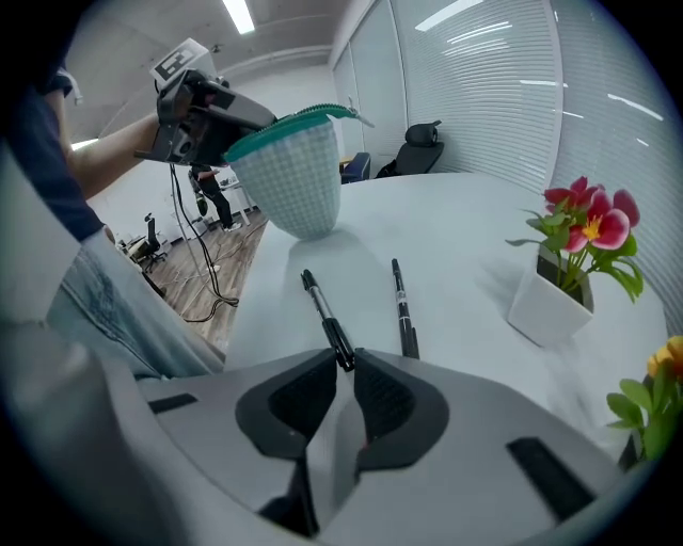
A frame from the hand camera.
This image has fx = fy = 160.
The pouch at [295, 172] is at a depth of 17.7 cm.
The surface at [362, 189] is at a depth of 51.1 cm.
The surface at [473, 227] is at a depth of 25.3 cm.
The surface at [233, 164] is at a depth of 15.4 cm.
